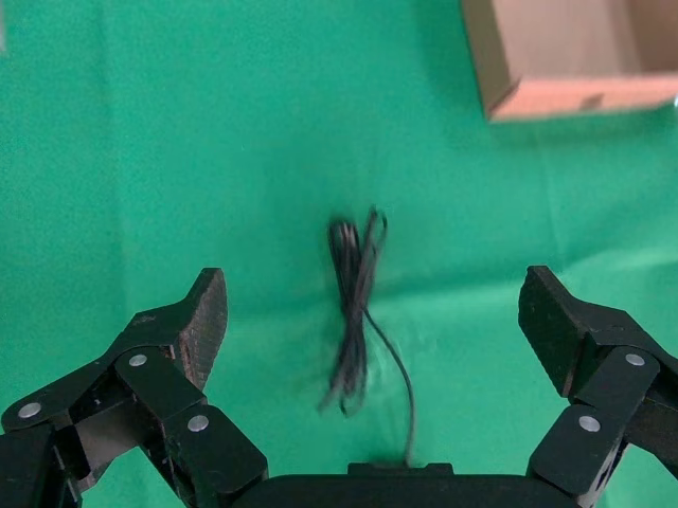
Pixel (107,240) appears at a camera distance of 33 cm.
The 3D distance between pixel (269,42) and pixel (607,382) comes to 36 cm.
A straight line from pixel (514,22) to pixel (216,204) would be 30 cm long.
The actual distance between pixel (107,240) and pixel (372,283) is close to 19 cm.
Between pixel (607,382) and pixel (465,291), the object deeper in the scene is pixel (465,291).
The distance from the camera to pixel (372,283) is 35 cm.
